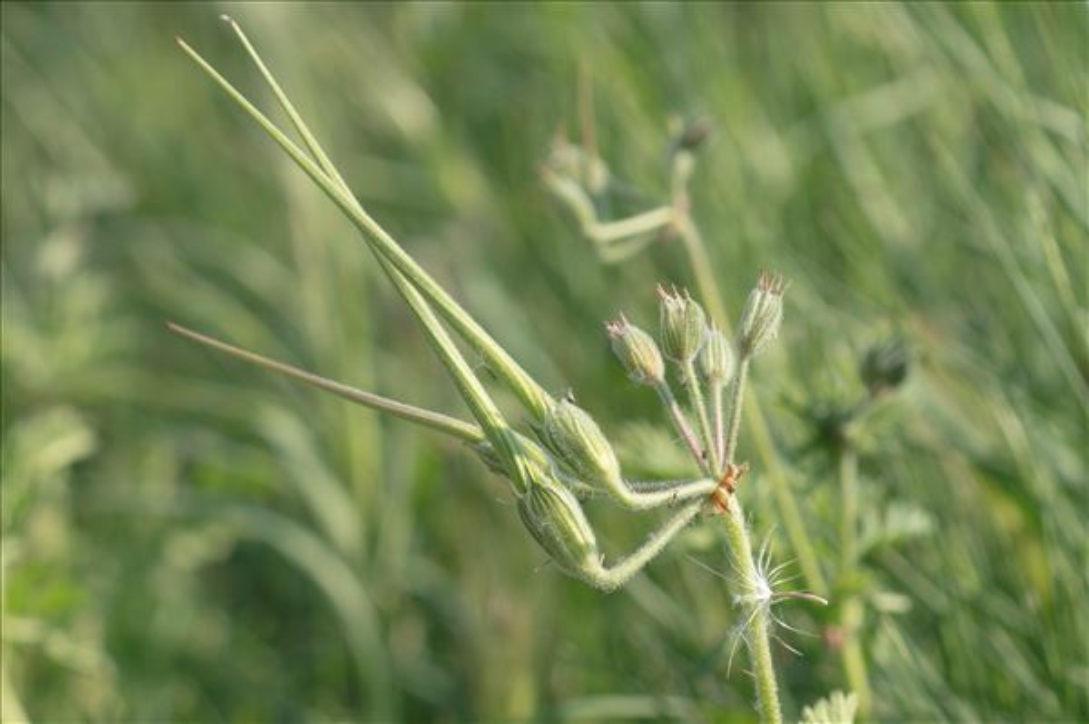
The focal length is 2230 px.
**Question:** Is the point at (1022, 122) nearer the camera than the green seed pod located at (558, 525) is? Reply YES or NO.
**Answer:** NO

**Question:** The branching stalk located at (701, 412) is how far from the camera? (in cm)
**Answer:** 29.4 centimetres

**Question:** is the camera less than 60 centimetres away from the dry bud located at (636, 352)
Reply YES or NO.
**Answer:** YES

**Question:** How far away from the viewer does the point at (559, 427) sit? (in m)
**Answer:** 0.283 metres

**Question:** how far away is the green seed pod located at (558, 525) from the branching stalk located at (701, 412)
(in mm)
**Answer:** 26 millimetres

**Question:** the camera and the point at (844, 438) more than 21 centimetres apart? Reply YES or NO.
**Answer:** YES

